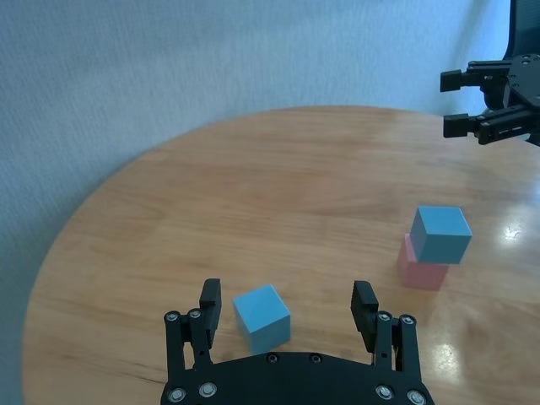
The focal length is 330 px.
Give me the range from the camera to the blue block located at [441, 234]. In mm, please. roughly 225mm
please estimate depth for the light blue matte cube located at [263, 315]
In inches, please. roughly 8.5in
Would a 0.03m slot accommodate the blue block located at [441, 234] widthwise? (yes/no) no
